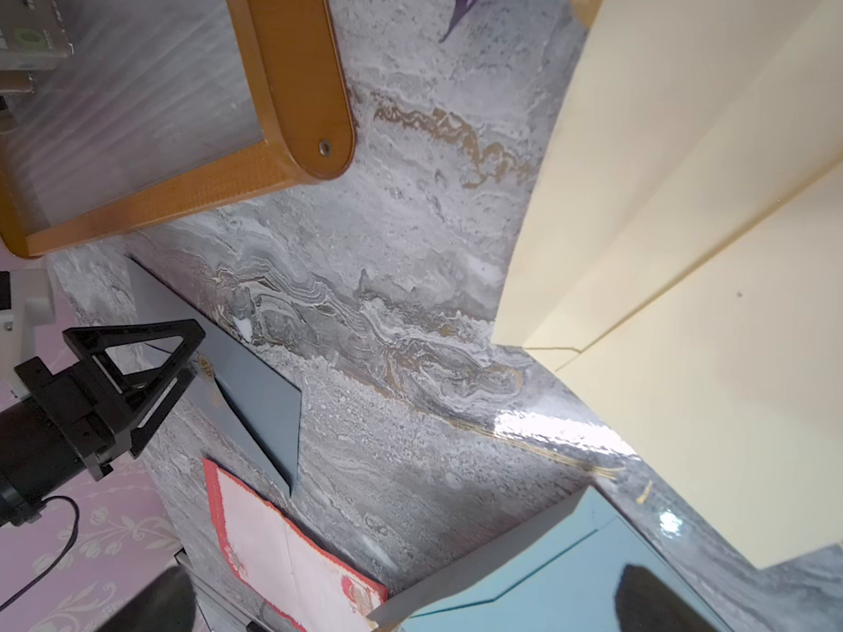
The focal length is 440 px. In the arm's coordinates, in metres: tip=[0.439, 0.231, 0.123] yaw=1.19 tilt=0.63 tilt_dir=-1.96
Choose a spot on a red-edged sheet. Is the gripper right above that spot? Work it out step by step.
Red-edged sheet: at (315, 590)
Where the gripper would land: (566, 376)
Error right in the image ≈ -0.186 m
Error up in the image ≈ -0.284 m
Image right, in the arm's axes = (cos(yaw), sin(yaw)) = (cos(1.19), sin(1.19)) = (0.372, 0.928)
Image up, in the arm's axes = (-sin(yaw), cos(yaw)) = (-0.928, 0.372)
Move = error right × image right + error up × image up = -0.186 × (0.372, 0.928) + (-0.284) × (-0.928, 0.372) = (0.194, -0.278) m
New position = tip + move = (0.439, 0.231) + (0.194, -0.278) = (0.633, -0.047) m
Length of the move = √(0.194² + (-0.278)²) = 0.339 m
Lined up (within 0.02 m)? 0.339 ≥ 0.02, so no
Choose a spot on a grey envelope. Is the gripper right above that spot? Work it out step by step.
Grey envelope: at (250, 406)
Where the gripper would land: (566, 376)
Error right in the image ≈ -0.233 m
Error up in the image ≈ -0.109 m
Image right, in the arm's axes = (cos(yaw), sin(yaw)) = (cos(1.19), sin(1.19)) = (0.372, 0.928)
Image up, in the arm's axes = (-sin(yaw), cos(yaw)) = (-0.928, 0.372)
Move = error right × image right + error up × image up = -0.233 × (0.372, 0.928) + (-0.109) × (-0.928, 0.372) = (0.014, -0.257) m
New position = tip + move = (0.439, 0.231) + (0.014, -0.257) = (0.453, -0.026) m
Length of the move = √(0.014² + (-0.257)²) = 0.257 m
Lined up (within 0.02 m)? 0.257 ≥ 0.02, so no
